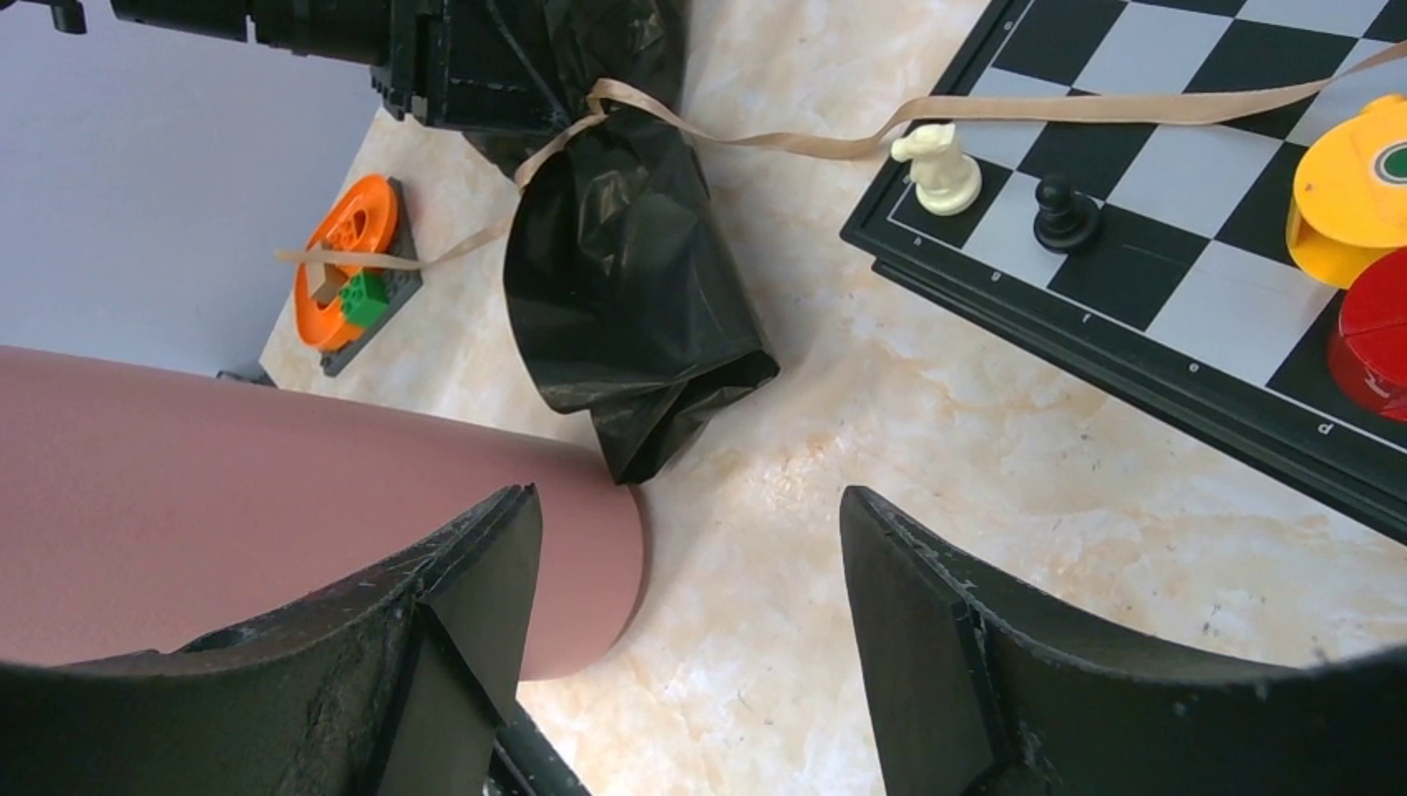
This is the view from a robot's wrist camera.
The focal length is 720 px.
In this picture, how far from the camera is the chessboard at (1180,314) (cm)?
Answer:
The chessboard at (1180,314) sits about 22.5 cm away.
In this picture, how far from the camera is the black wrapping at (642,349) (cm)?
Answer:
The black wrapping at (642,349) sits about 31.8 cm away.
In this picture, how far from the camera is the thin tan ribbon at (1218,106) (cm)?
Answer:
The thin tan ribbon at (1218,106) sits about 23.0 cm away.
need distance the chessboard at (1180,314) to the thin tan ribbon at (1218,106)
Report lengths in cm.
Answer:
The distance is about 7.0 cm.
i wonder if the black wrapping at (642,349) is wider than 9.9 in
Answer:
no
